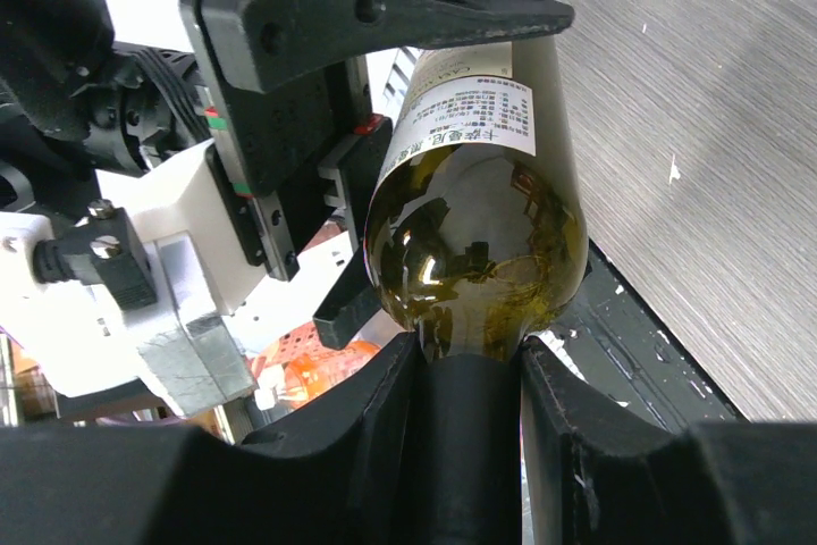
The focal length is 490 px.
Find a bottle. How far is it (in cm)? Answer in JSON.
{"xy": [476, 237], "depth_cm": 13.5}
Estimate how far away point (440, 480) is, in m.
0.104
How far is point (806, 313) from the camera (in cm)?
34.5
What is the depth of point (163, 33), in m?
0.494
